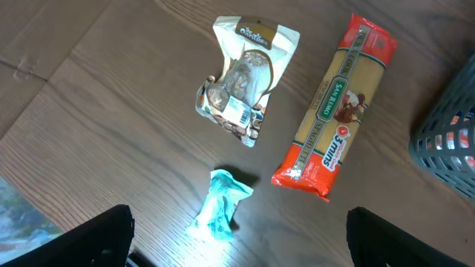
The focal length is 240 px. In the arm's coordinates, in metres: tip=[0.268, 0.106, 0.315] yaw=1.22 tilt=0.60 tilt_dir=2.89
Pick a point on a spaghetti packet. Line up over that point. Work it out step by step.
Spaghetti packet: at (307, 171)
Where the gripper would land: (251, 180)
Offset right in the picture: about 0.089 m
Offset up in the picture: about 0.016 m
Picture right, in the arm's axes = (cos(yaw), sin(yaw)) = (cos(1.22), sin(1.22)) = (0.344, 0.939)
Picture up, in the arm's axes = (-sin(yaw), cos(yaw)) = (-0.939, 0.344)
Move = offset right * picture right + offset up * picture up = 0.089 * (0.344, 0.939) + 0.016 * (-0.939, 0.344) = (0.016, 0.089) m
Goal = tip + move = (0.268, 0.106) + (0.016, 0.089) = (0.284, 0.195) m
Length of the move = sqrt(0.016^2 + 0.089^2) = 0.090 m
Lined up to begin with (within 0.02 m)? 0.090 >= 0.02, so no
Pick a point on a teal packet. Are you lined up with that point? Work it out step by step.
Teal packet: at (208, 227)
Where the gripper would land: (251, 180)
Offset right in the picture: about -0.066 m
Offset up in the picture: about -0.071 m
Picture right, in the arm's axes = (cos(yaw), sin(yaw)) = (cos(1.22), sin(1.22)) = (0.344, 0.939)
Picture up, in the arm's axes = (-sin(yaw), cos(yaw)) = (-0.939, 0.344)
Move = offset right * picture right + offset up * picture up = -0.066 * (0.344, 0.939) + (-0.071) * (-0.939, 0.344) = (0.044, -0.086) m
Goal = tip + move = (0.268, 0.106) + (0.044, -0.086) = (0.312, 0.020) m
Length of the move = sqrt(0.044^2 + (-0.086)^2) = 0.097 m
Lined up (within 0.02 m)? 0.097 >= 0.02, so no
